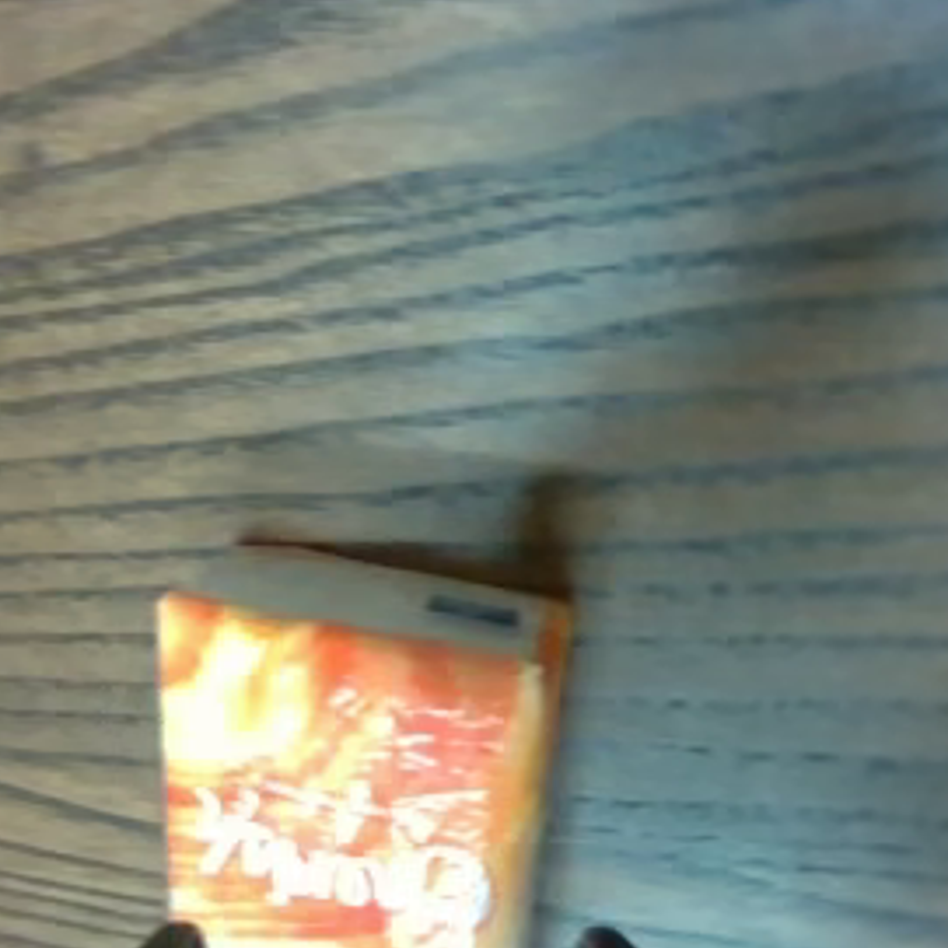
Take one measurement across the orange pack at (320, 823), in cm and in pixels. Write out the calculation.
True size ≈ 4.4 cm
Opposite edges: (169, 804), (533, 852)
Size in the image = √((533 - 169)² + (852 - 804)²) = 367 px
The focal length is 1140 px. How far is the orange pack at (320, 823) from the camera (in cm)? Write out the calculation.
Distance from the camera = focal length · true size / size in the image = 1140 · 4.4 / 367 = 13.7 cm
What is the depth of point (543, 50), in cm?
13.7
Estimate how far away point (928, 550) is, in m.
0.141
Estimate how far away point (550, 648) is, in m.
0.142
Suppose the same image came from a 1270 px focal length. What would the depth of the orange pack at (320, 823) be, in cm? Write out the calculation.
Distance from the camera = focal length · true size / size in the image = 1270 · 4.4 / 367 = 15.2 cm
